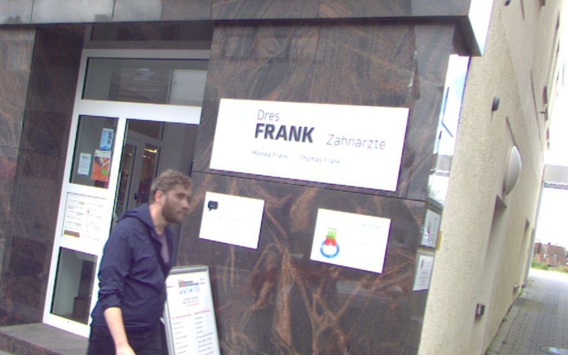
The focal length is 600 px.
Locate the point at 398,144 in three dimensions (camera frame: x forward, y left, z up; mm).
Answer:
(4227, -752, 201)

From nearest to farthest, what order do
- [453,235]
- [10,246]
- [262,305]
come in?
[262,305] < [453,235] < [10,246]

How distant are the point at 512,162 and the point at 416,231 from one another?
4797 mm

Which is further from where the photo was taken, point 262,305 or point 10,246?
point 10,246

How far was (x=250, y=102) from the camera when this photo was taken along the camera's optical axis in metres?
4.68

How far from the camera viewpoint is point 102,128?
6.60m

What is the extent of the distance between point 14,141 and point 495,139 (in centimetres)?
493

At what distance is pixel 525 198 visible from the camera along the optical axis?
12.5m

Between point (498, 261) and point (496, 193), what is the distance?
201cm

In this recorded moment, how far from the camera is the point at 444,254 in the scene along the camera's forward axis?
5.01m

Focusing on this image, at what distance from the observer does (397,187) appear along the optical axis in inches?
165

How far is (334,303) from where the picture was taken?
4.15 metres

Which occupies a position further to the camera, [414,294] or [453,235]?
[453,235]

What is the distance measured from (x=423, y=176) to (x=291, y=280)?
112cm

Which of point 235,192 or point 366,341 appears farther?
point 235,192

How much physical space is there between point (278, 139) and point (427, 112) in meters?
1.02

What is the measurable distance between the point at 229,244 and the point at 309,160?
2.84ft

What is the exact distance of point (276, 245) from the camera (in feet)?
14.5

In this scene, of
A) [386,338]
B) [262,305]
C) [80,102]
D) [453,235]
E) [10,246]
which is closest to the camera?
[386,338]

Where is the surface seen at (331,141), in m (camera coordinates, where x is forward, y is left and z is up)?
(4.34, -0.32, 0.23)

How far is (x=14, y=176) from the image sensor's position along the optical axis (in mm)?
5542

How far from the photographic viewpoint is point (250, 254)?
452 centimetres

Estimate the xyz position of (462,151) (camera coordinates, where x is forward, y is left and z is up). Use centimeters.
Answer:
(496, -135, 18)
